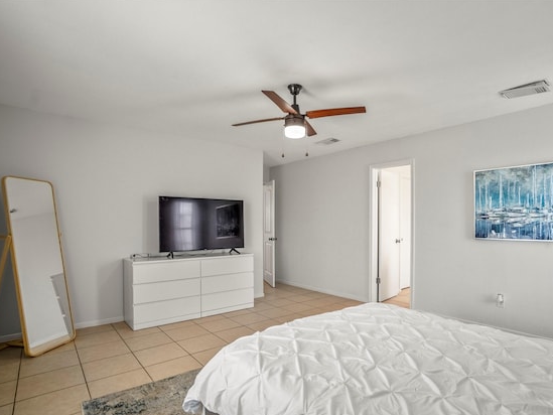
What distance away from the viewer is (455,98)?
320cm

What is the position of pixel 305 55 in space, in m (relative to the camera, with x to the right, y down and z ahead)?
(0.22, -1.12, 2.43)

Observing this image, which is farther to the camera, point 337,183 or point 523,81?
point 337,183

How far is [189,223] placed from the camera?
4638 mm

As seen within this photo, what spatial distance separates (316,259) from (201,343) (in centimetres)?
301

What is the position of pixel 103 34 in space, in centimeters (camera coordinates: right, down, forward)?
(-114, -114, 224)

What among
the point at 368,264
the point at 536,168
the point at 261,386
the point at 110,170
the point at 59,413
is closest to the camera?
the point at 261,386

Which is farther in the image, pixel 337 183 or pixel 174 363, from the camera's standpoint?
pixel 337 183

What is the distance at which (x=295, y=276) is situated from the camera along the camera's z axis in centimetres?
655

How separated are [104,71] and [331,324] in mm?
2675

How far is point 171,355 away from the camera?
3.24m

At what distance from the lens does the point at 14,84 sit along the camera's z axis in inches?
122

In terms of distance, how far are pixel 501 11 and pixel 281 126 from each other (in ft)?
8.74

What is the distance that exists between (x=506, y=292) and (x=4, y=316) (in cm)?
548

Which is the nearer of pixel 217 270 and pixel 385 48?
pixel 385 48

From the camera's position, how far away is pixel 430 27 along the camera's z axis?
6.72 feet

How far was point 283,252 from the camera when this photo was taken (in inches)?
271

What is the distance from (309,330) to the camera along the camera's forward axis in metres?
2.06

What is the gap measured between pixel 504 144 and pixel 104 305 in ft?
17.0

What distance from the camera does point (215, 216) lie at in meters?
4.88

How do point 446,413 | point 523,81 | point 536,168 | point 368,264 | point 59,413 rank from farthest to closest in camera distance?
point 368,264 > point 536,168 > point 523,81 > point 59,413 > point 446,413

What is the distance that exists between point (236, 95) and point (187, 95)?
0.48 m

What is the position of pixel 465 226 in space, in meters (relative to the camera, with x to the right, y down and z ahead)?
(2.36, 0.23, 3.96)
